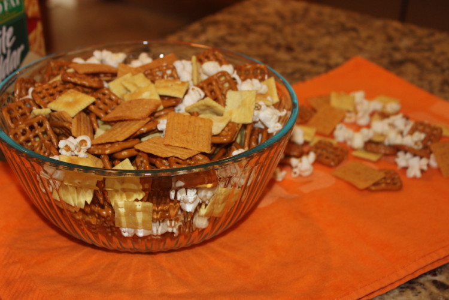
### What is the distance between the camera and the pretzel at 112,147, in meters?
0.411 m

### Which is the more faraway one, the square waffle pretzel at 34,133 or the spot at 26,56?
The spot at 26,56

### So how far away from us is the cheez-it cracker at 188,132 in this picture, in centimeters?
41.7 cm

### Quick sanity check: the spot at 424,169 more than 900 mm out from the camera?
No

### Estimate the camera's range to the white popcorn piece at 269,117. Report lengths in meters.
0.437 m

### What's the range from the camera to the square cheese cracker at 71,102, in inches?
17.3 in

